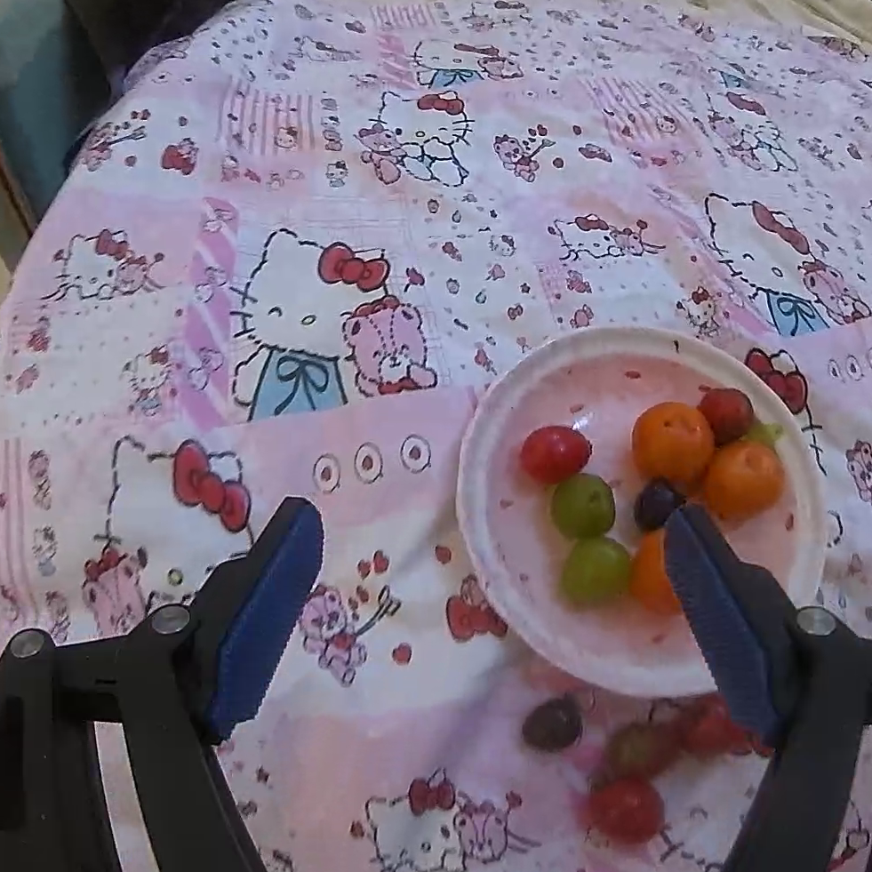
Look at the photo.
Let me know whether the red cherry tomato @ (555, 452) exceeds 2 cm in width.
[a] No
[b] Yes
[b]
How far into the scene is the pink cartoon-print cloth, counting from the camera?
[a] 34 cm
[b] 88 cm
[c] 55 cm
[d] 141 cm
[a]
